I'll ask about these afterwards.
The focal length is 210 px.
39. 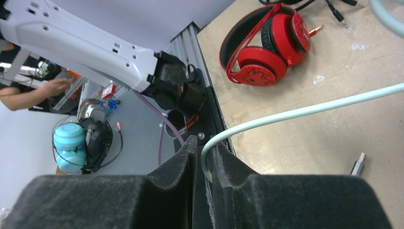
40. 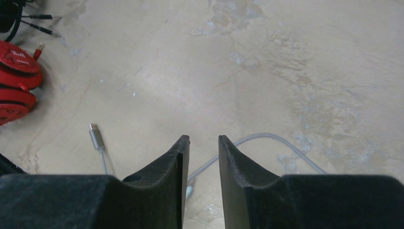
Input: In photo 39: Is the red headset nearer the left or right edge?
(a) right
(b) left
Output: (a) right
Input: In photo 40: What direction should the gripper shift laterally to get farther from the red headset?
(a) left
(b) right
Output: (b) right
